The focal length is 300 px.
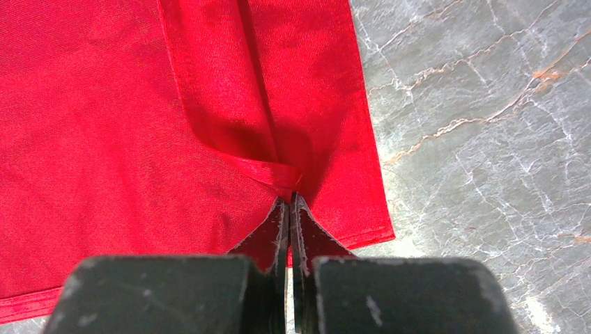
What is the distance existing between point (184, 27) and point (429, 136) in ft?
0.402

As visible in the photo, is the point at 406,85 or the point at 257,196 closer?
the point at 406,85

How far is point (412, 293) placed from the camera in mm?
32

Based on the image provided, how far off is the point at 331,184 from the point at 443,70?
0.072 meters

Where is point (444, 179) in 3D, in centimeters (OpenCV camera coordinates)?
(7.4, 0.5, 14.8)

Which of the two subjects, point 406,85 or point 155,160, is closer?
point 406,85

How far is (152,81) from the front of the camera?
0.467ft

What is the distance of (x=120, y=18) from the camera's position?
5.25 inches

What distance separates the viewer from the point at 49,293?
0.190 meters

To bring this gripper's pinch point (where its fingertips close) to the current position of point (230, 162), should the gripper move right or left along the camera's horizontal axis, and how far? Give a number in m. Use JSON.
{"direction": "left", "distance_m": 0.030}

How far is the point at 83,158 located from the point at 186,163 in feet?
0.183

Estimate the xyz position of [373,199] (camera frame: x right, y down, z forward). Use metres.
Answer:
(0.040, 0.016, 0.153)

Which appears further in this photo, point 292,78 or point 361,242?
point 361,242

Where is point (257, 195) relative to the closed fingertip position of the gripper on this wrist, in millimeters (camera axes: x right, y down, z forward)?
(-18, -2, 9)

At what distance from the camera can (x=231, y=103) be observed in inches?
5.59

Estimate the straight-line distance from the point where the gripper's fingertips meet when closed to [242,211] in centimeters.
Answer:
2.9

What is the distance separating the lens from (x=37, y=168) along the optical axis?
6.37 inches

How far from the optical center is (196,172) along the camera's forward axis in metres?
0.157

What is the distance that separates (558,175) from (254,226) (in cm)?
15.2

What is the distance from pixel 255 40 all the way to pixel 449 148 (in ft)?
0.337

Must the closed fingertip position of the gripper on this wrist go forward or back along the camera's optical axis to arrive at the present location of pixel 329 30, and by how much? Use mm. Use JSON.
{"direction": "back", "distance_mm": 22}

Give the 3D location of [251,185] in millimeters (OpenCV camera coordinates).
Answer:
(-22, 9, 157)

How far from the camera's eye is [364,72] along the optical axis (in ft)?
0.437

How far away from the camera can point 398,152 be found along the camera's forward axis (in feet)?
0.476

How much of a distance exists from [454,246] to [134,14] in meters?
0.194
